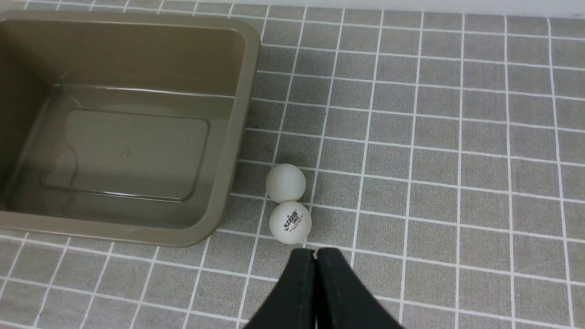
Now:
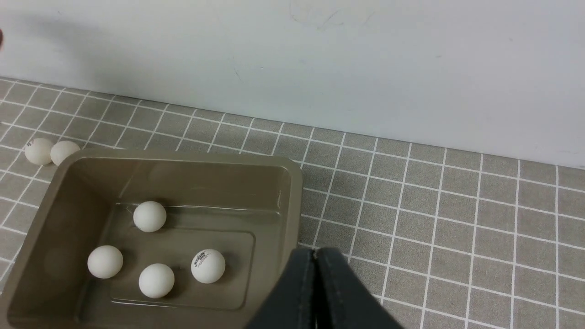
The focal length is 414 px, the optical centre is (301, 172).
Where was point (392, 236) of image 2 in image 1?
[369, 110]
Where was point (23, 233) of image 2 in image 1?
out of view
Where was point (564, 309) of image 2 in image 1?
[566, 163]
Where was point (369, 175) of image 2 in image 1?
[338, 50]
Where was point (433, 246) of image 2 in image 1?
[416, 115]
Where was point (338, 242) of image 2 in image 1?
[308, 124]
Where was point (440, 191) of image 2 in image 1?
[420, 57]
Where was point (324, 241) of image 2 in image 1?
[292, 125]
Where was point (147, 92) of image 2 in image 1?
out of view
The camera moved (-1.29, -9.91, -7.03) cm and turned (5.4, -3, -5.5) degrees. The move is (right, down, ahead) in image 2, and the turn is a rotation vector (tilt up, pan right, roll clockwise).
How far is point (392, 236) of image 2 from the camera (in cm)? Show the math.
Same point in image 1: (369, 110)
Lens distortion: small
Corrected for the turn = (369, 110) rotated by (-5.4, 3, 5.5) degrees = (395, 157)
Disparity in y = 157 - 236 = -79 px
Pixels from centre = 157 - 172 = -15 px
Depth = (focal length · move down - pixels from centre · move ahead) / disparity = (414 · (-9.91) - (-15) · (-7.03)) / (-79) = (-4102.74 - 105.45) / (-79) = -4208.19 / (-79) = 53.3 cm
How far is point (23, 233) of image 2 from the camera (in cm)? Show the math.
Same point in image 1: out of view, so can't triangulate
Depth by eye ≈ 59.0 cm
